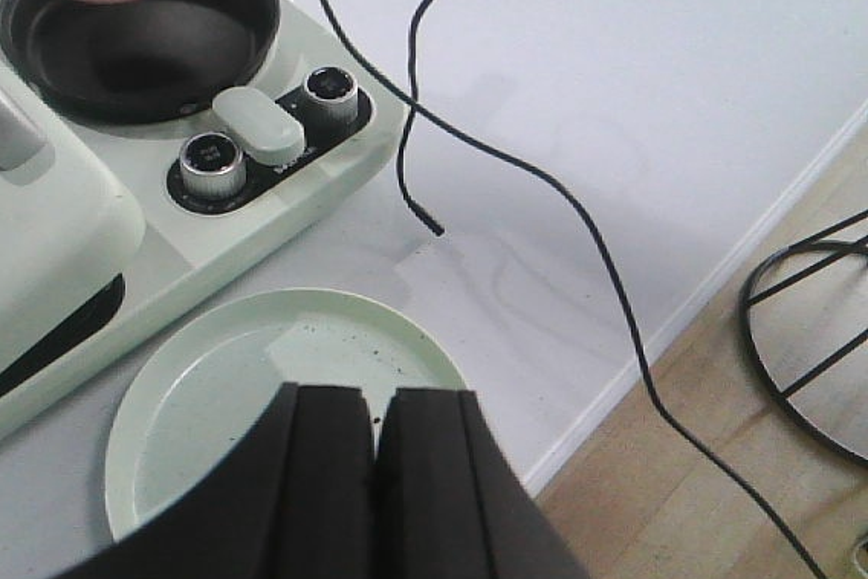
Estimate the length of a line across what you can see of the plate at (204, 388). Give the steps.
Physical span ≈ 16.8 cm
Edge pixels: (107, 447), (413, 323)
Apparent span = √((413 - 107)² + (447 - 323)²) = 330 px
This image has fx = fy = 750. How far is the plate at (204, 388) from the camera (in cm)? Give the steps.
Depth = focal length × physical span / apparent span = 750 × 16.8 / 330 = 38.2 cm
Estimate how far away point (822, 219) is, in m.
1.518
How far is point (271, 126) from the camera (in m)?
0.384
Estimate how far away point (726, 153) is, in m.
0.532
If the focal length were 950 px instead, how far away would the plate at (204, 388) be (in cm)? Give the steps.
Depth = focal length × physical span / apparent span = 950 × 16.8 / 330 = 48.4 cm
